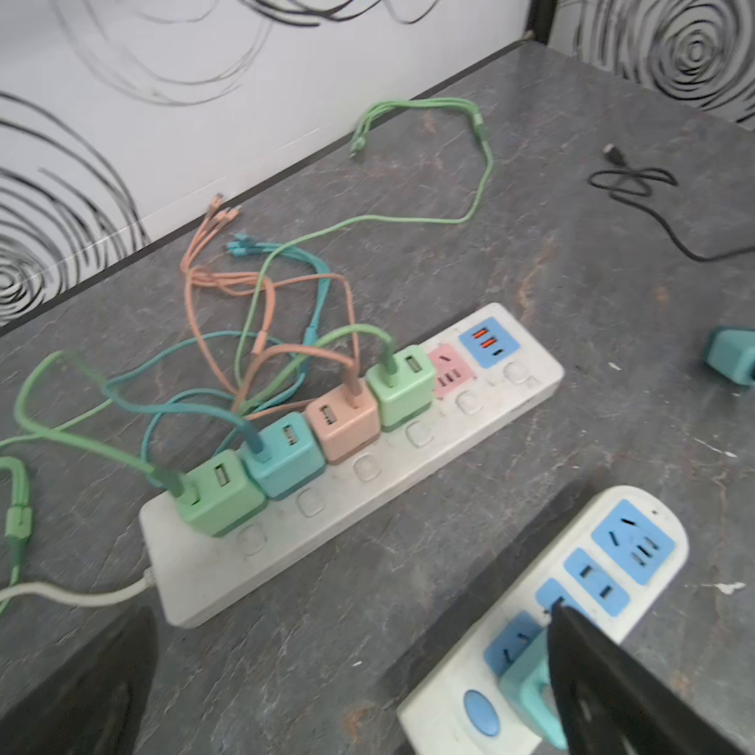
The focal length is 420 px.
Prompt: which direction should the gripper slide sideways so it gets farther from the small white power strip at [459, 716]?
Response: left

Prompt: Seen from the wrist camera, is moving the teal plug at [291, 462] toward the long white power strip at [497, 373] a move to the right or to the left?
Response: right

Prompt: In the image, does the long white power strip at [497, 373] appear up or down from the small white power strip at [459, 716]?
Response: up

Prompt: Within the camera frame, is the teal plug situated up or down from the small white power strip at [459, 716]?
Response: up

